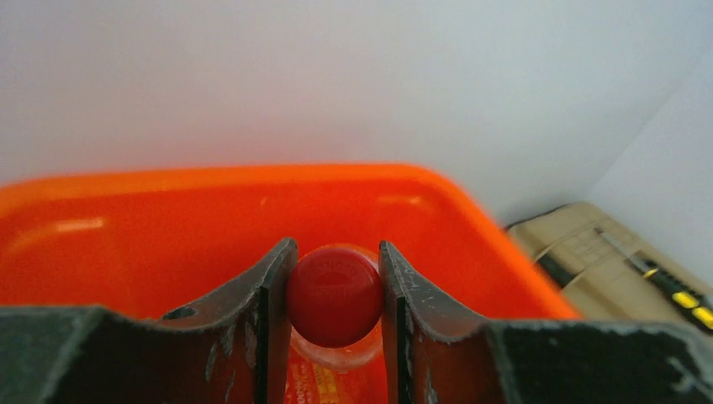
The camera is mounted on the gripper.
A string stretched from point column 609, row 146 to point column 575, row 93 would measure 9 inches.
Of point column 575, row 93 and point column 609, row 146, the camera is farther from point column 609, row 146.
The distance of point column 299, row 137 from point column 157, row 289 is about 6 inches.
